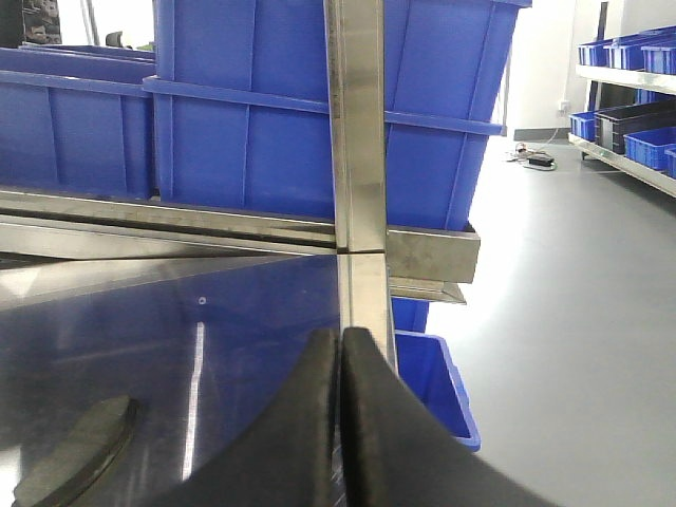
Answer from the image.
Seen from the camera, the spot at pixel (561,385) lies at a depth of 1809 mm.
The spot at pixel (402,391) and the spot at pixel (614,380) differ in depth, and the closer of them is the spot at pixel (402,391).
The estimated distance from the spot at pixel (440,76) to the spot at pixel (259,165) is 267 mm.
The distance between the lens and the spot at pixel (440,76) is 668 mm.
The real-world distance between the spot at pixel (132,118) and the spot at pixel (282,54) is approximately 239 mm.
The spot at pixel (259,165) lies at roughly 716 mm from the camera.
Along the camera's viewing axis, the spot at pixel (132,118) is 735 mm out.
